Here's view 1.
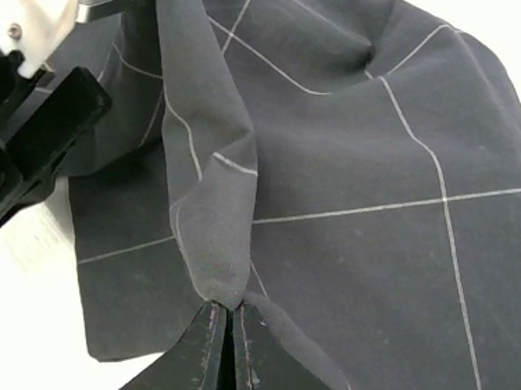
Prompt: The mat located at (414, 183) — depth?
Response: Maybe 26.2 centimeters.

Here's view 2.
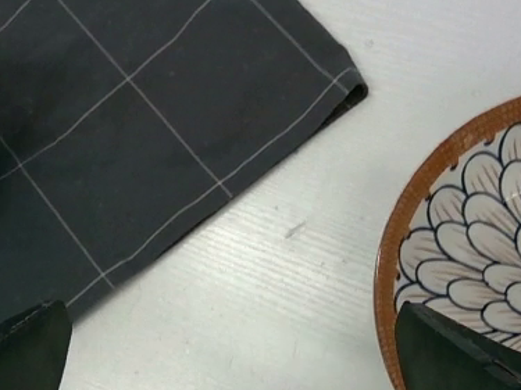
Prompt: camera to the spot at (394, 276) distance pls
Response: I'd say 26.4 centimeters.

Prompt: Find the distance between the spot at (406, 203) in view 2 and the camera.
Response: The camera is 26.7 centimeters from the spot at (406, 203) in view 2.

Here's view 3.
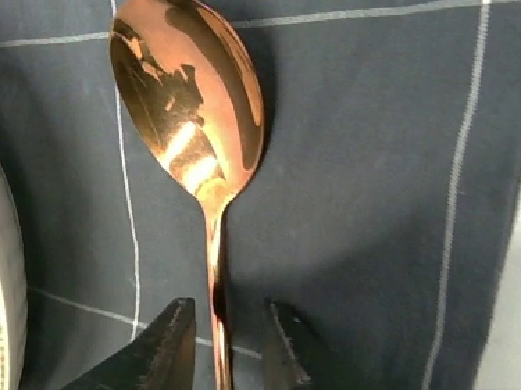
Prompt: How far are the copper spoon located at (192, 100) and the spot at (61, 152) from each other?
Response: 6.8 centimeters or so.

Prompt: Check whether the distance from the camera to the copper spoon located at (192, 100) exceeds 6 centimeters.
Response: Yes.

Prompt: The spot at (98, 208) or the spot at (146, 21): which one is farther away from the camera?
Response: The spot at (98, 208) is further.

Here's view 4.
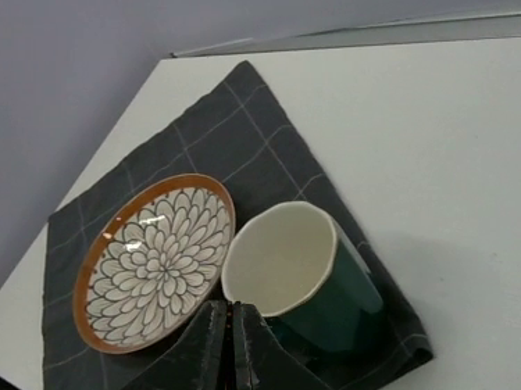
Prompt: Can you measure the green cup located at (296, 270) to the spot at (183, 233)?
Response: Roughly 25.6 centimeters in a straight line.

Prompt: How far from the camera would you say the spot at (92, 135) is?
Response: Approximately 86.9 centimeters.

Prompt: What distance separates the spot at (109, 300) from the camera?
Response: Maybe 56.7 centimeters.

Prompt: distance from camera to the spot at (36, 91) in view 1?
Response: It's roughly 25.4 centimeters from the lens.

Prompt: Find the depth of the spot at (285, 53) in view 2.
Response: Close to 33.2 centimeters.

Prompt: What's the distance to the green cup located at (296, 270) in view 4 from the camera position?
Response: About 34.4 centimeters from the camera.

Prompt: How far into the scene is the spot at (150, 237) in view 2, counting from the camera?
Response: I'd say 31.8 centimeters.

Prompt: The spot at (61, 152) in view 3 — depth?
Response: Depth: 17.4 centimeters.

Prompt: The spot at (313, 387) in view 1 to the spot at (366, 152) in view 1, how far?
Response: Somewhere around 19.8 centimeters.

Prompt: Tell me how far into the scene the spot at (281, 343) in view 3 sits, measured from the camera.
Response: Looks like 11.1 centimeters.

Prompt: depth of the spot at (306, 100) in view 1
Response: Looks like 28.3 centimeters.

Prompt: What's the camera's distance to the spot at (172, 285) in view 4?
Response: 53.9 centimeters or so.

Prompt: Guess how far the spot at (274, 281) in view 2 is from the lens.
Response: The camera is 30.4 centimeters from the spot at (274, 281) in view 2.

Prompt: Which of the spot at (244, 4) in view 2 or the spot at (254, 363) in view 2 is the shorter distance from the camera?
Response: The spot at (254, 363) in view 2 is the nearer one.

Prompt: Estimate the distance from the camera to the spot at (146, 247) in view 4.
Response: Roughly 59.7 centimeters from the viewpoint.

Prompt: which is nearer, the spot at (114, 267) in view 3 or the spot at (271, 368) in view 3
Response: Looks like the spot at (271, 368) in view 3.

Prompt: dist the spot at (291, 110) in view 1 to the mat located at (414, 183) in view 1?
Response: Looks like 7.1 centimeters.

